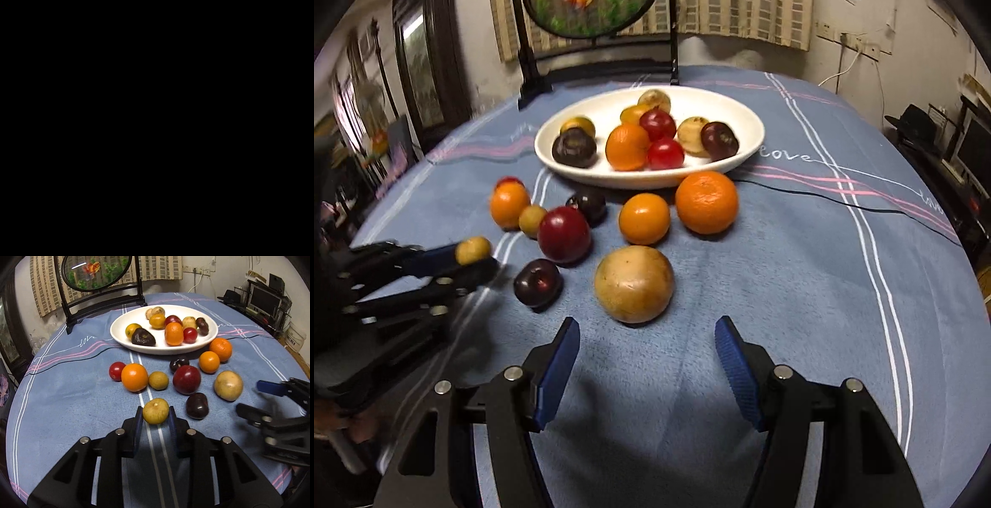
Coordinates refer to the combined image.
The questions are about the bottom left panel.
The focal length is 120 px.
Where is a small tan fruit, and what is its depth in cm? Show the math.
Position in the image: (156, 411)
Opposite edges: (142, 411), (169, 411)
Size in the image = 169 - 142 = 27 px
Real size ≈ 2.5 cm
Distance = focal length · real size / size in the image = 120 · 2.5 / 27 = 11.1 cm
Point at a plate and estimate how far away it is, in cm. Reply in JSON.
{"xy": [120, 333], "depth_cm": 25.9}
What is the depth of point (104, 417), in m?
0.146
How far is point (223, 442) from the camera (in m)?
0.062
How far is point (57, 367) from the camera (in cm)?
21.6
